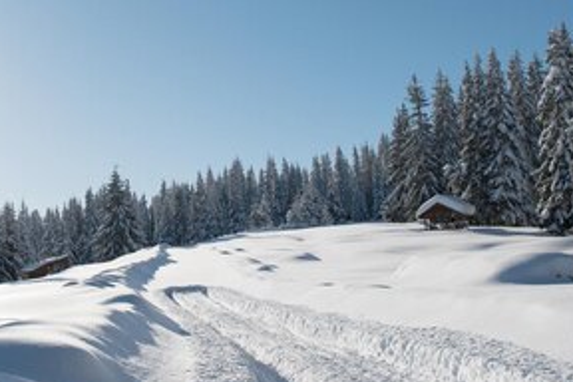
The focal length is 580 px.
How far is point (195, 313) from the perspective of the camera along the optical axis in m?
20.9

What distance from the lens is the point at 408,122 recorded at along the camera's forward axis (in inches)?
2580

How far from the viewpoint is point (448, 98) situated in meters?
69.0

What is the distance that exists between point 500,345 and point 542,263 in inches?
412

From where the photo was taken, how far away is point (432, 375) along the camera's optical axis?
36.8ft

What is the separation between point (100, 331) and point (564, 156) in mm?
39981

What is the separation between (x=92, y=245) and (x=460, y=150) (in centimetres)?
4378

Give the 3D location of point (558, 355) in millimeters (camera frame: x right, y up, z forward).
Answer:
(4727, -2943, 11974)

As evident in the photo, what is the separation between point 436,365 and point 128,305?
8.39 m

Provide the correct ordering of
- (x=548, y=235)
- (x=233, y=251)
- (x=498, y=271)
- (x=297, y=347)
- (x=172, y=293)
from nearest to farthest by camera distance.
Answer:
1. (x=297, y=347)
2. (x=498, y=271)
3. (x=172, y=293)
4. (x=548, y=235)
5. (x=233, y=251)

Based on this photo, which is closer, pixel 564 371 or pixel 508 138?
pixel 564 371

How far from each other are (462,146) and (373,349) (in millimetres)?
47789

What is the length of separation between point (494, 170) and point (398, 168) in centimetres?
1477

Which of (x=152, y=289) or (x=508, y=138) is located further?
(x=508, y=138)

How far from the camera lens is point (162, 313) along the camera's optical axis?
61.6ft

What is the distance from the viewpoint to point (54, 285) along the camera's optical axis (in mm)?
22312

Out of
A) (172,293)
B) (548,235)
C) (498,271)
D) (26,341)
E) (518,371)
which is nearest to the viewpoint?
(26,341)

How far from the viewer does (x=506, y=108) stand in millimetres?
54744

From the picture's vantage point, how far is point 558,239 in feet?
130

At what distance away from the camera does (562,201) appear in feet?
145

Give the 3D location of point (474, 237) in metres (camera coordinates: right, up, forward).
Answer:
(12.68, -3.19, 44.99)

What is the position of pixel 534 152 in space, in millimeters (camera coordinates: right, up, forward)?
(22716, 3897, 61377)

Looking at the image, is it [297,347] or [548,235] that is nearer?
[297,347]
